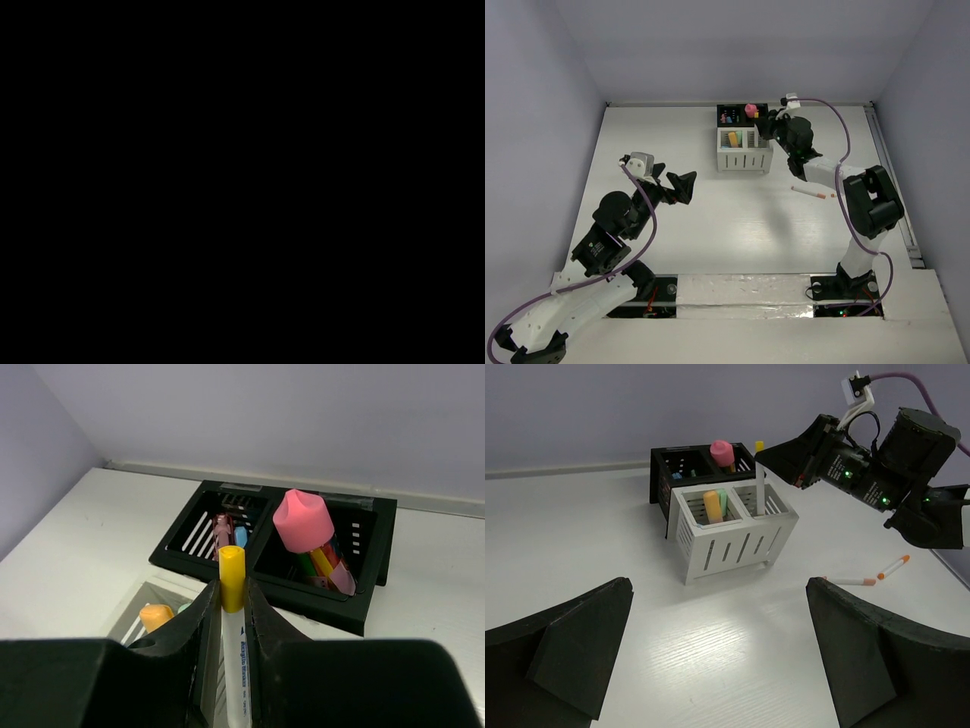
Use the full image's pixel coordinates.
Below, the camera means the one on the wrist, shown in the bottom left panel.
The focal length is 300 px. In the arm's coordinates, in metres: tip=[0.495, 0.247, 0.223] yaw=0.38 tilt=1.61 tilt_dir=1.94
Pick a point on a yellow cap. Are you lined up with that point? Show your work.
Yellow cap: at (232, 580)
Spot straight below the gripper: (233, 586)
Offset right in the image ≈ 0.004 m
Offset up in the image ≈ -0.006 m
Image right, in the arm's axes = (cos(yaw), sin(yaw)) = (cos(0.38), sin(0.38)) = (0.929, 0.371)
Image up, in the arm's axes = (-sin(yaw), cos(yaw)) = (-0.371, 0.929)
Move = offset right × image right + offset up × image up = 0.004 × (0.929, 0.371) + (-0.006) × (-0.371, 0.929) = (0.006, -0.004) m
Goal = tip + move = (0.495, 0.247) + (0.006, -0.004) = (0.501, 0.243) m
Distance to move = √(0.006² + (-0.004)²) = 0.007 m
Lined up (within 0.02 m)? 0.007 < 0.02, so yes
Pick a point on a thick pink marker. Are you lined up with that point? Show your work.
Thick pink marker: at (303, 519)
Spot straight below the gripper: (233, 586)
Offset right in the image ≈ 0.040 m
Offset up in the image ≈ 0.075 m
Image right, in the arm's axes = (cos(yaw), sin(yaw)) = (cos(0.38), sin(0.38)) = (0.929, 0.371)
Image up, in the arm's axes = (-sin(yaw), cos(yaw)) = (-0.371, 0.929)
Move = offset right × image right + offset up × image up = 0.040 × (0.929, 0.371) + 0.075 × (-0.371, 0.929) = (0.009, 0.085) m
Goal = tip + move = (0.495, 0.247) + (0.009, 0.085) = (0.504, 0.332) m
Distance to move = √(0.009² + 0.085²) = 0.085 m
Lined up (within 0.02 m)? 0.085 ≥ 0.02, so no
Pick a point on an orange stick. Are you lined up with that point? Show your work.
Orange stick: at (155, 614)
Spot straight below the gripper: (233, 586)
Offset right in the image ≈ -0.074 m
Offset up in the image ≈ 0.022 m (measured parallel to the ground, though from here the point appears below the landing spot)
Image right, in the arm's axes = (cos(yaw), sin(yaw)) = (cos(0.38), sin(0.38)) = (0.929, 0.371)
Image up, in the arm's axes = (-sin(yaw), cos(yaw)) = (-0.371, 0.929)
Move = offset right × image right + offset up × image up = -0.074 × (0.929, 0.371) + 0.022 × (-0.371, 0.929) = (-0.077, -0.007) m
Goal = tip + move = (0.495, 0.247) + (-0.077, -0.007) = (0.418, 0.240) m
Distance to move = √((-0.077)² + (-0.007)²) = 0.077 m
Lined up (within 0.02 m)? 0.077 ≥ 0.02, so no
